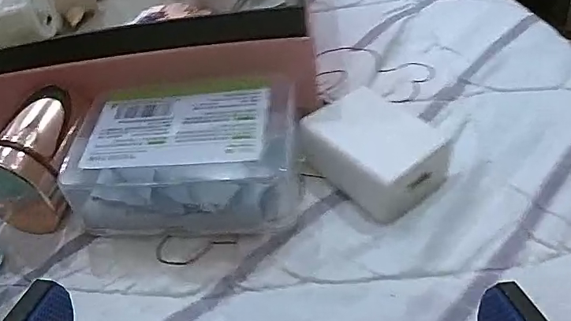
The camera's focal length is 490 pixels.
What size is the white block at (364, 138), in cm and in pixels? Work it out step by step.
True size ~ 5.5 cm
Opposite edges: (324, 105), (430, 193)
Apparent size = sqrt((430 - 324)**2 + (193 - 105)**2) = 138 px
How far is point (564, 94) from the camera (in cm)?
21.5
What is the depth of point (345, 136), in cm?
18.5
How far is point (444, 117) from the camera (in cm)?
21.3
